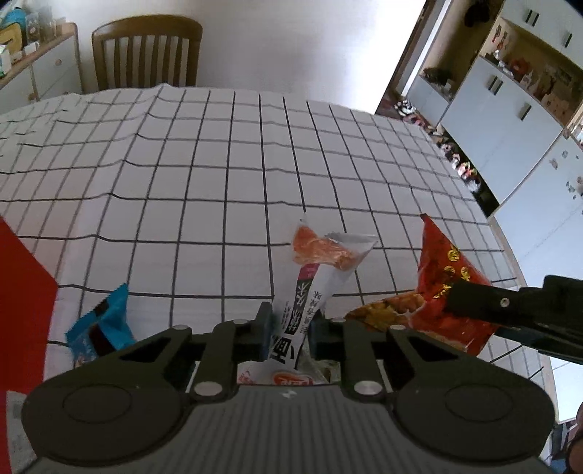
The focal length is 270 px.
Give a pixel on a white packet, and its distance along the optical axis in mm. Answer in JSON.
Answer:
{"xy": [320, 277], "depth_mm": 137}

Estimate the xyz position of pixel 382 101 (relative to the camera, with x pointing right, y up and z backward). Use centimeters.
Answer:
(93.9, 139.1, -233.3)

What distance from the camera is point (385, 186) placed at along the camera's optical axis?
12.34 inches

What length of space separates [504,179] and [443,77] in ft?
4.279

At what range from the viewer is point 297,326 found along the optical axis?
123mm

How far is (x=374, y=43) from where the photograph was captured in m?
0.815

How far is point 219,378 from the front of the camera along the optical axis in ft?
0.205

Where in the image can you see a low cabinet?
(43, 66)

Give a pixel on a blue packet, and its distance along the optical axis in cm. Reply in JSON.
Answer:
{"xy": [104, 325], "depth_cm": 12.7}

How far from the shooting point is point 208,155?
27.5cm

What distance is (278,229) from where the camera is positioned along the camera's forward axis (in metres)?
0.241

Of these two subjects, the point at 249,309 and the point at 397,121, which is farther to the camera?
the point at 397,121

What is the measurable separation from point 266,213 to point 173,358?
0.187 meters

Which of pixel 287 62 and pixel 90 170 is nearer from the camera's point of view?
pixel 90 170

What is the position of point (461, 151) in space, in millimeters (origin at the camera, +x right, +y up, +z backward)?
(1487, 779, -1905)

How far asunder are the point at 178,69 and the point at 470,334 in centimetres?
100.6

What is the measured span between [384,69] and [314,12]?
1.274 ft

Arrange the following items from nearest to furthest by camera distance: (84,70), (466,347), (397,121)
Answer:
(466,347) < (397,121) < (84,70)

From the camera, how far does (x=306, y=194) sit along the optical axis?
27.3cm

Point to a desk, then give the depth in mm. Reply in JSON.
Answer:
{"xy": [226, 175], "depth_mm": 264}

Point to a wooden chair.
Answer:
(145, 25)

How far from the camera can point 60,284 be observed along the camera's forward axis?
16.1cm

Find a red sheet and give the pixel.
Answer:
[22, 292]
